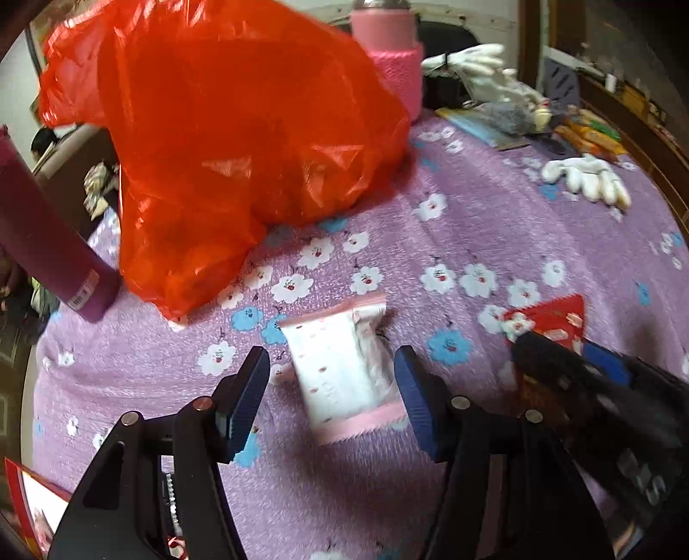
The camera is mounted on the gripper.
From the lens, the point at 334,451 is about eleven centimetres away.
Measured from the camera, the farther of the red plastic bag at 224,142 and the point at 439,391 is the red plastic bag at 224,142.
The z-distance from the camera to the white-and-pink snack packet at 340,371 is thirteen centimetres.
The camera is separated from the point at 157,364 by fifteen centimetres.
